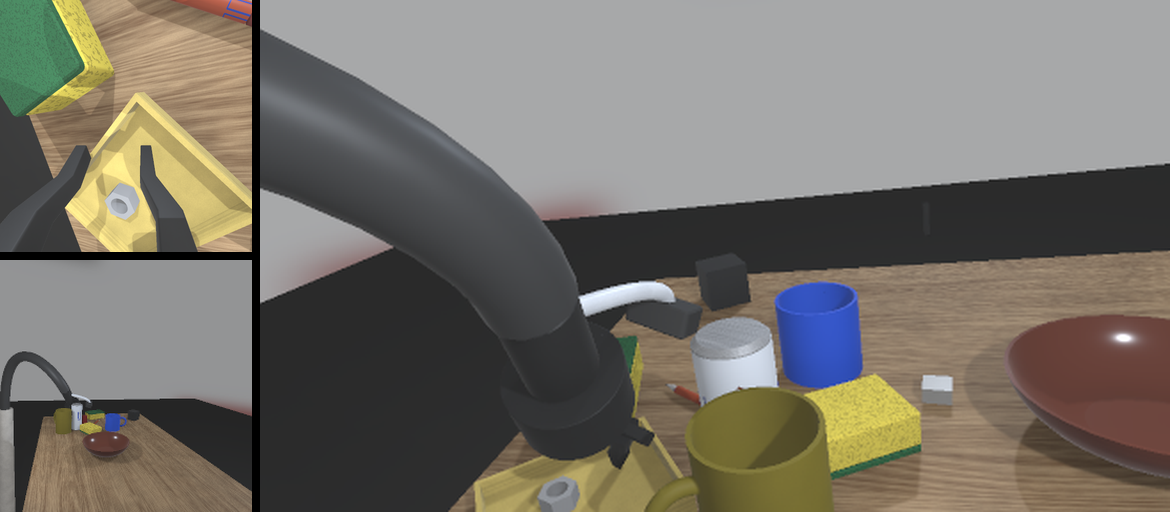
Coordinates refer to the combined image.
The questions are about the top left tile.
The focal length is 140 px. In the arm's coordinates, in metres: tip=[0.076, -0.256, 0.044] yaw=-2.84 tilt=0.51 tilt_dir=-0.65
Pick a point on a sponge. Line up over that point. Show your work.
Sponge: pixel (38, 52)
Where the gripper would land: (122, 146)
Gap right in the picture: about -0.029 m
Gap up in the picture: about 0.066 m
Picture right, in the arm's axes = (cos(yaw), sin(yaw)) = (cos(-2.84), sin(-2.84)) = (-0.955, -0.297)
Picture up, in the arm's axes = (-sin(yaw), cos(yaw)) = (0.297, -0.955)
Move = gap right * picture right + gap up * picture up = -0.029 * (-0.955, -0.297) + 0.066 * (0.297, -0.955) = (0.047, -0.054) m
Goal = tip + move = (0.076, -0.256) + (0.047, -0.054) = (0.123, -0.310) m
Distance to move = sqrt(0.047^2 + (-0.054)^2) = 0.072 m
Already lined up (within 0.02 m)? 0.072 >= 0.02, so no
